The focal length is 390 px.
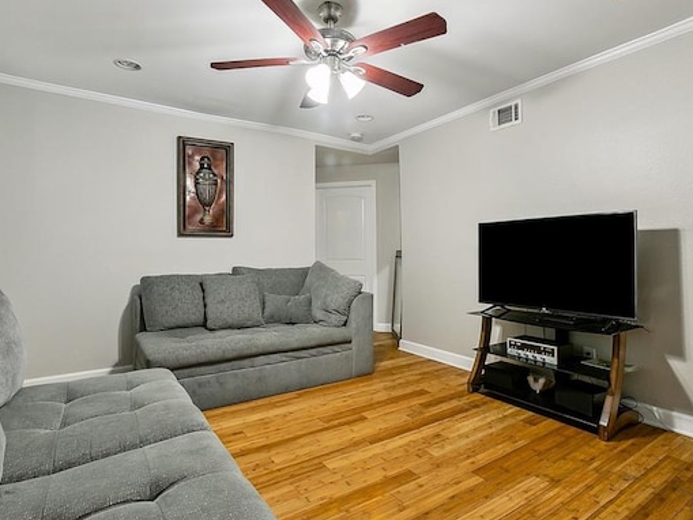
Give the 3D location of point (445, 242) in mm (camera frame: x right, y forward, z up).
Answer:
(1006, 4005, 172)

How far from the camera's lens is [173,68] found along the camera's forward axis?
2941 millimetres

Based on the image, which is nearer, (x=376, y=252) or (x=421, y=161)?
(x=421, y=161)

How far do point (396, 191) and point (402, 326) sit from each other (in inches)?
77.1

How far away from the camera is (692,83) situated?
2386mm

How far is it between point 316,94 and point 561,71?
1.95 m

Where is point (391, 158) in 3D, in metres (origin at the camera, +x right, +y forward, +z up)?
(0.62, 5.42, 1.39)

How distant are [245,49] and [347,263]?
139 inches

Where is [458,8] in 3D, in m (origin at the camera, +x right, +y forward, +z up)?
(0.63, 2.21, 1.41)

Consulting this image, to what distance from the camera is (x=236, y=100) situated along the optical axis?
3.54 meters

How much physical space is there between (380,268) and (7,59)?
4388 millimetres

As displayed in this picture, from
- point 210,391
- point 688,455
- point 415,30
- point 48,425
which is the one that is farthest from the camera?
point 210,391

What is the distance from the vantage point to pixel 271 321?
12.4 feet

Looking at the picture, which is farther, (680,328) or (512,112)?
(512,112)

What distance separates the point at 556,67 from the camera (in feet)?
9.68

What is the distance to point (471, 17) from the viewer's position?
2291mm

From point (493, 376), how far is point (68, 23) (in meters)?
3.71

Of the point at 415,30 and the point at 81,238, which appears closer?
the point at 415,30

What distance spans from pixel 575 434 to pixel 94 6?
3.76m

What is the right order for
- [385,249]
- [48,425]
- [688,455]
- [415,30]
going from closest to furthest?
[48,425] → [415,30] → [688,455] → [385,249]

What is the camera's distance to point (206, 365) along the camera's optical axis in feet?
9.39

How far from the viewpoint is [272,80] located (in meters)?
3.11

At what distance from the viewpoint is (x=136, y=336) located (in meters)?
3.14
